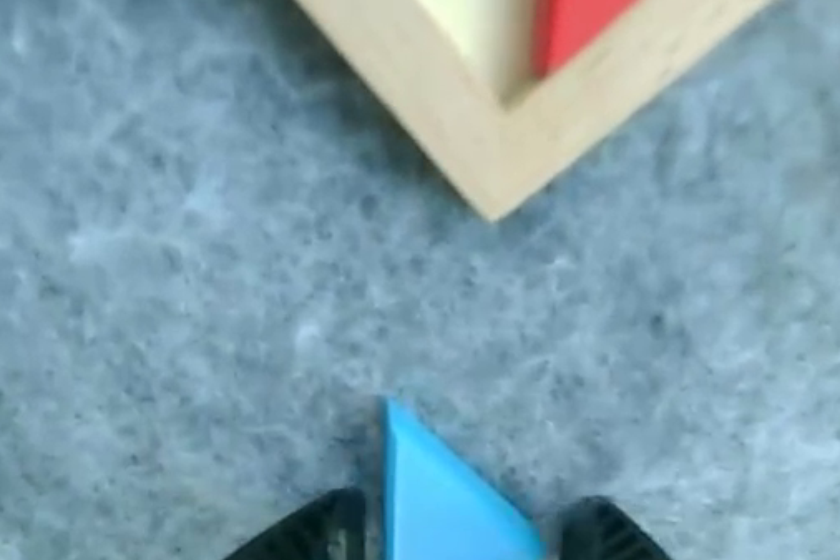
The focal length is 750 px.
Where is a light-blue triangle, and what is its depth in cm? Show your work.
Pixel: (462, 544)
Endpoints: (383, 536), (539, 539)
Size in pixels = √((539 − 383)² + (539 − 536)²) = 156 px
True size ≈ 2.4 cm
Distance from the camera = focal length × true size ÷ size in pixels = 750 × 2.4 ÷ 156 = 11.5 cm
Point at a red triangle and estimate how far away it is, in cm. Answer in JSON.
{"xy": [580, 2], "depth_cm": 8.0}
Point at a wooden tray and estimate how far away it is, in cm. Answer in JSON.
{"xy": [435, 40], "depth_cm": 8.2}
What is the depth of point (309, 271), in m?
0.101
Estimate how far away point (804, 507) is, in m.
0.116
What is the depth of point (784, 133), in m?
0.093
